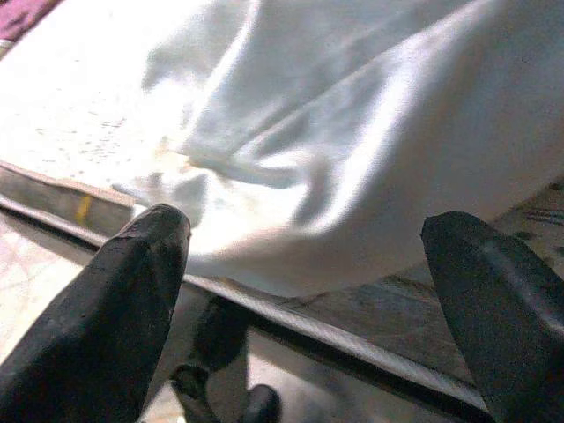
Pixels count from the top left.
Query: whats closer to the camera pixel x=434, y=20 or pixel x=263, y=149
Result: pixel x=434, y=20
Query: camera to pixel x=395, y=42 distance pls
Result: 8.8 centimeters
Query: Let me know the depth of pixel x=376, y=159.
Result: 9.5 centimeters
Query: Give me the range from the camera to pixel x=434, y=52.
Result: 8.4 centimeters
